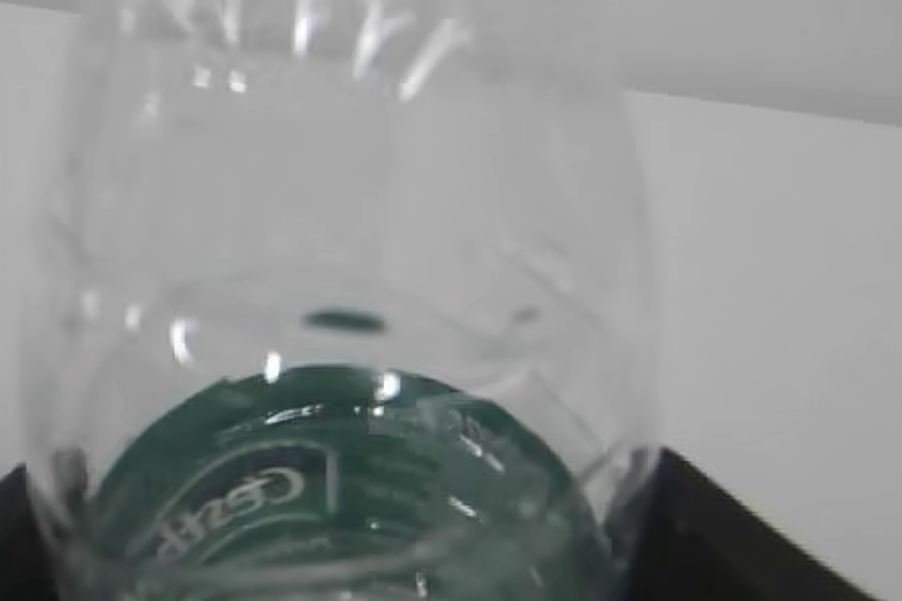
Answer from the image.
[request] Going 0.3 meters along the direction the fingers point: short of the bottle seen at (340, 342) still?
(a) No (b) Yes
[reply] a
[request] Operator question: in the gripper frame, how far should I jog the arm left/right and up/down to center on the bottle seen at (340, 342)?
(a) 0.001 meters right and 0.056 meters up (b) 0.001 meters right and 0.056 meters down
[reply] b
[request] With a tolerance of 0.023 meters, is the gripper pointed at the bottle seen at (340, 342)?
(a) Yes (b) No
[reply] b
